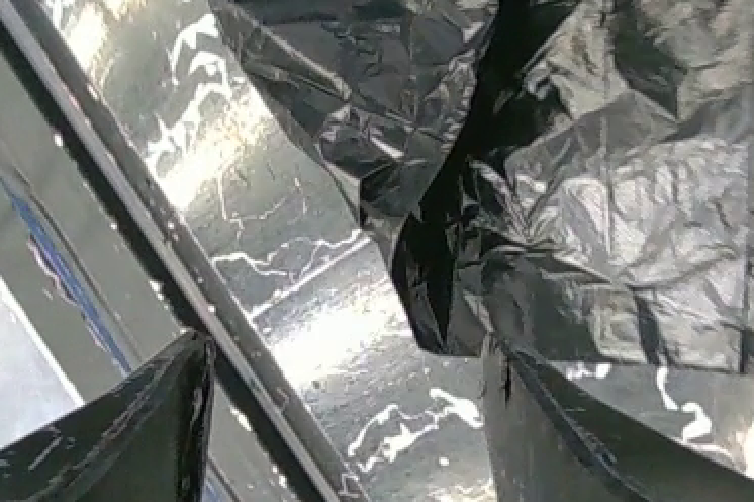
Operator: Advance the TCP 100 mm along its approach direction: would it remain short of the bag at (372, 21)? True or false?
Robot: true
